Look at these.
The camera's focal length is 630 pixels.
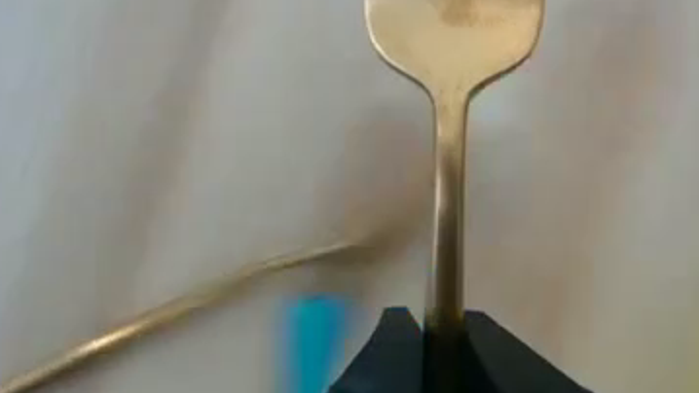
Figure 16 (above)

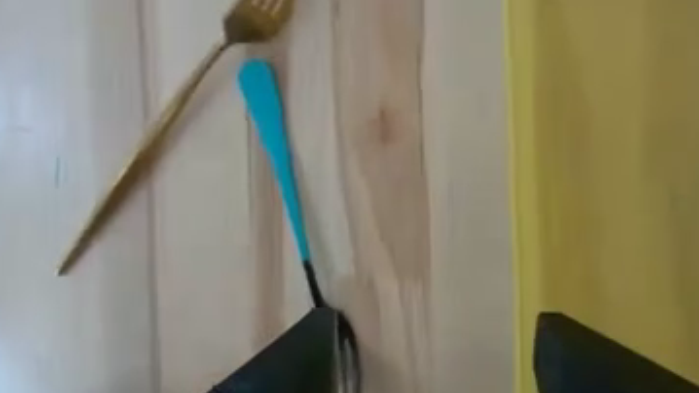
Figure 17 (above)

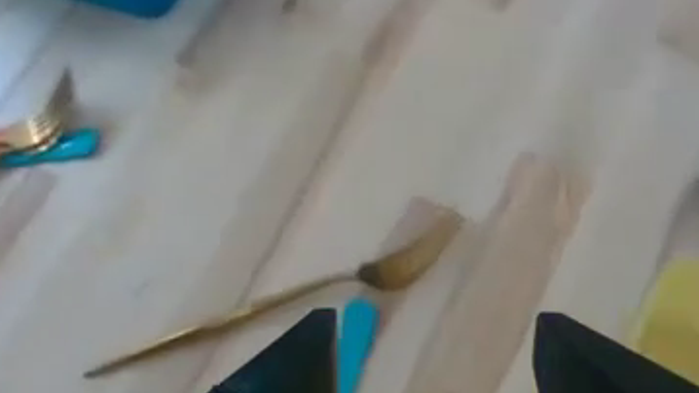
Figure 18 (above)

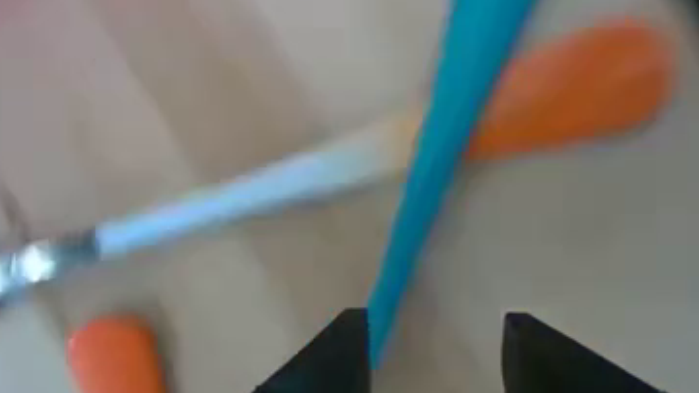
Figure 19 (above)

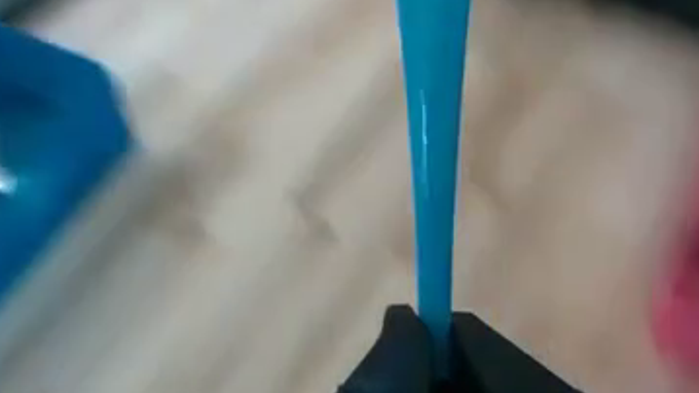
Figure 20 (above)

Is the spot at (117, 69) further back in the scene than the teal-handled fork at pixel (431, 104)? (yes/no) yes
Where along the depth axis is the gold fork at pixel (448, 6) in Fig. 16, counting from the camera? approximately 0.10 m
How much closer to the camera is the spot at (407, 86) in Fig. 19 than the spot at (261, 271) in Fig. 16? 0.07 m
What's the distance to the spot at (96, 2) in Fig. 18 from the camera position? approximately 0.42 m
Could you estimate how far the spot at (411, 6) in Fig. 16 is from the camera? approximately 0.10 m
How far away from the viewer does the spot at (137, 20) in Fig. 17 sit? approximately 0.32 m
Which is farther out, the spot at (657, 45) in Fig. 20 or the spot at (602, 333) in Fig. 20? the spot at (657, 45) in Fig. 20
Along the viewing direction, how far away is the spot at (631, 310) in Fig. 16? approximately 0.20 m
